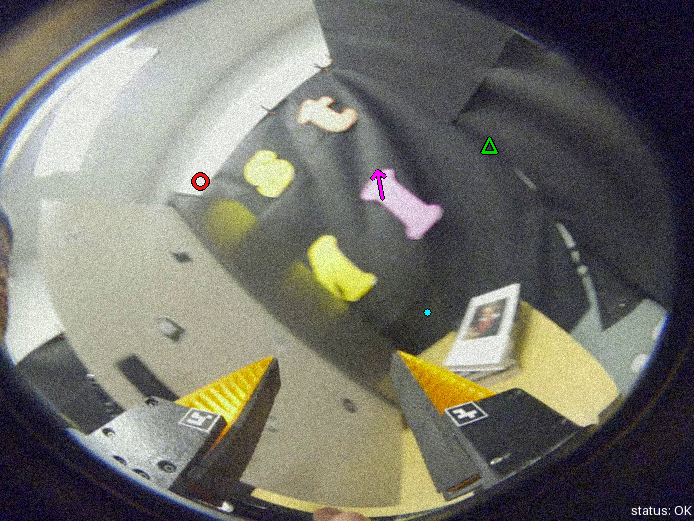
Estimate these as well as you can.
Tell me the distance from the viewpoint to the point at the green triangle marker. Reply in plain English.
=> The point at the green triangle marker has a depth from the camera of 75.9 cm.
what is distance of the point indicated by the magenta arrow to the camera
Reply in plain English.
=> In camera coordinates, the point indicated by the magenta arrow has a depth of 94.7 cm.
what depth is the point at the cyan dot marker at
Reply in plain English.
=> Along the camera's viewing axis, the point at the cyan dot marker is 98.3 cm out.
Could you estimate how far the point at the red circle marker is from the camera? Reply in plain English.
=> Along the camera's viewing axis, the point at the red circle marker is 118.1 cm out.
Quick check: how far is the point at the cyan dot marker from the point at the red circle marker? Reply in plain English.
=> The real-world distance between the point at the cyan dot marker and the point at the red circle marker is approximately 148.3 cm.
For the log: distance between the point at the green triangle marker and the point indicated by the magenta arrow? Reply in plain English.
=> The direct distance between the point at the green triangle marker and the point indicated by the magenta arrow works out to 52.1 cm.
